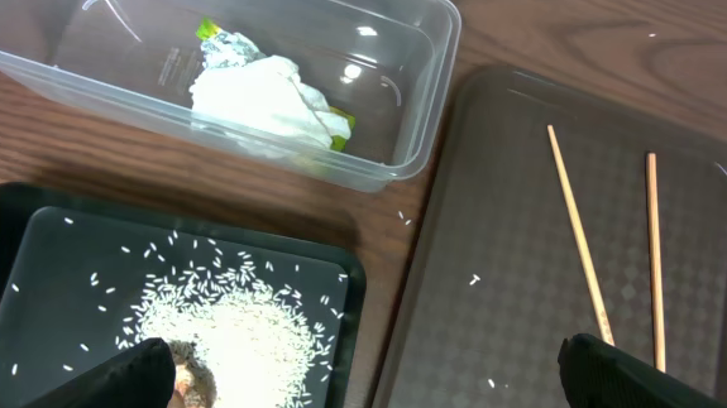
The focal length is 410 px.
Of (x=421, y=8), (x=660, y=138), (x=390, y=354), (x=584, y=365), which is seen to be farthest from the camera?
(x=660, y=138)

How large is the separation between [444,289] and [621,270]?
0.163 metres

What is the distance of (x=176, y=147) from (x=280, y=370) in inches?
7.83

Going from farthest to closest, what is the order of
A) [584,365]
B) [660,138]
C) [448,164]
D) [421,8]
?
[660,138], [448,164], [421,8], [584,365]

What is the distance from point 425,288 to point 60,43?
36.8 cm

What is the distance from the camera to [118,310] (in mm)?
308

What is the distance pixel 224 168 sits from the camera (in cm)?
34.1

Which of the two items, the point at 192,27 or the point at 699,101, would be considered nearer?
the point at 192,27

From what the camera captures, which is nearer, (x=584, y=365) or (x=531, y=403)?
(x=584, y=365)

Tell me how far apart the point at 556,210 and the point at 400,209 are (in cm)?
14.2

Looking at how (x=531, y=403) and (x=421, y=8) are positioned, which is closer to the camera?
(x=421, y=8)

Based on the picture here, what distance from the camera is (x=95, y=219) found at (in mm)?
319

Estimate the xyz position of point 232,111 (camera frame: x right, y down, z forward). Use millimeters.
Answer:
(-97, -68, 304)

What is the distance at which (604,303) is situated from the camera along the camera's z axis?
0.350 meters

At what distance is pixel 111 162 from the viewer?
33.3 centimetres

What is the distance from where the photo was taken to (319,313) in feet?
1.061

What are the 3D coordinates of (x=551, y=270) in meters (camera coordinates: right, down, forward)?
(0.163, 0.058, 0.351)

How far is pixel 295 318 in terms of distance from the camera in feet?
1.051

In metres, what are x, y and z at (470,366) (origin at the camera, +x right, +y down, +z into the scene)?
(0.087, 0.132, 0.328)

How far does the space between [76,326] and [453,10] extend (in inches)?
13.80

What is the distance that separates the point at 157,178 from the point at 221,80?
9.9 centimetres

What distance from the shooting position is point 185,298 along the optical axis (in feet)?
1.032

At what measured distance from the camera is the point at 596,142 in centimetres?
38.0
